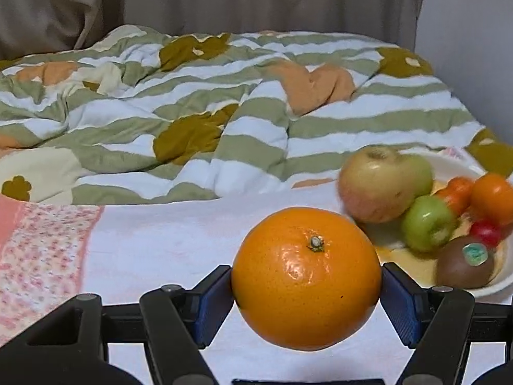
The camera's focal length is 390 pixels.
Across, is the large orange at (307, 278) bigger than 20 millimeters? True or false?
true

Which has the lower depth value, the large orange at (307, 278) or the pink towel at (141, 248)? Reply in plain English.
The closer one is the large orange.

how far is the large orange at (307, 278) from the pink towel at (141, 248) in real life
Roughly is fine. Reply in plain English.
It's about 281 millimeters.

